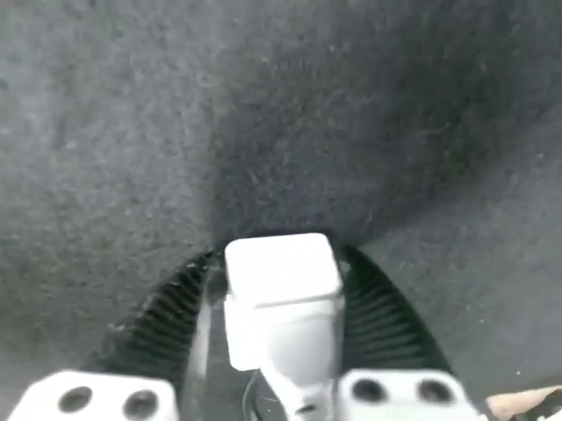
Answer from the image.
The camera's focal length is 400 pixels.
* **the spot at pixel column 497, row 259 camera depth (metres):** 0.140
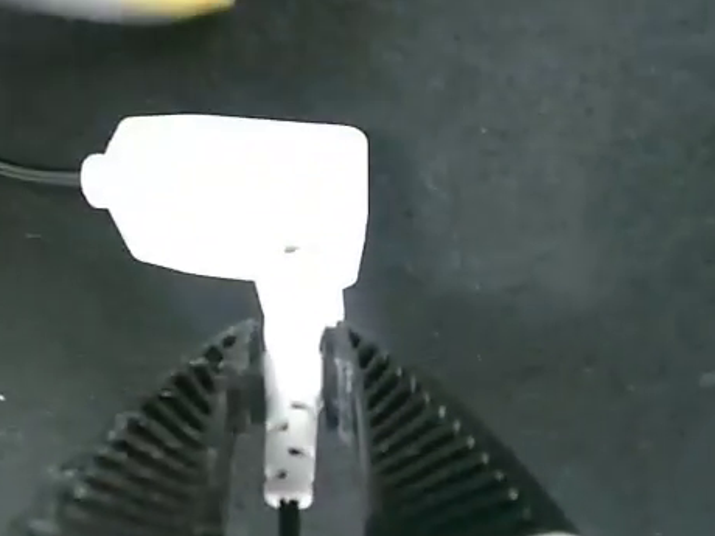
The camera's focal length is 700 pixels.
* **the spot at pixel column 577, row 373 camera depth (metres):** 0.181
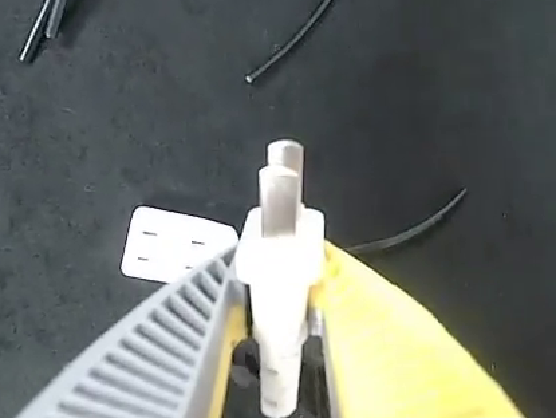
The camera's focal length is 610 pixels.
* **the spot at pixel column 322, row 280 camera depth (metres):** 0.123
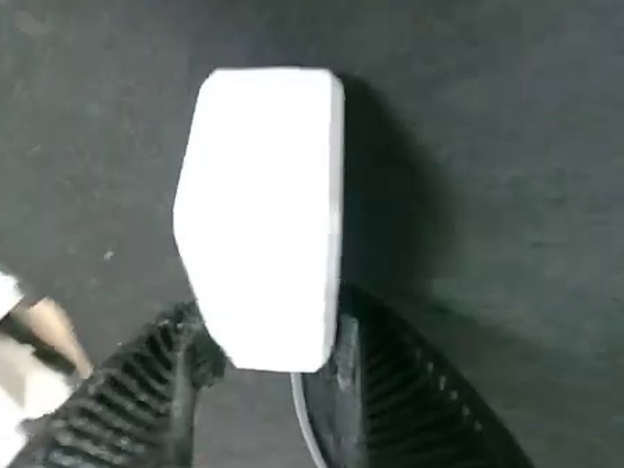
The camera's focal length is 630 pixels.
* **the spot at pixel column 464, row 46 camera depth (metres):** 0.088
